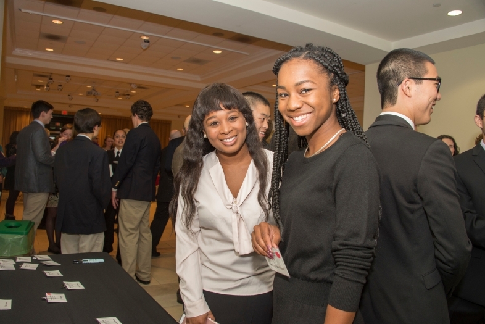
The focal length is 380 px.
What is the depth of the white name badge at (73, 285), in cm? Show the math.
Endpoints: (62, 286), (83, 286)
True size ≈ 9.5 cm
Size in the image = 83 − 62 = 21 px
Depth = focal length × true size / size in the image = 380 × 9.5 / 21 = 171.9 cm
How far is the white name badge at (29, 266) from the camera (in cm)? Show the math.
Endpoints: (21, 265), (37, 266)
True size ≈ 8.5 cm
Size in the image = √((37 − 21)² + (266 − 265)²) = 16 px
Depth = focal length × true size / size in the image = 380 × 8.5 / 16 = 201.9 cm
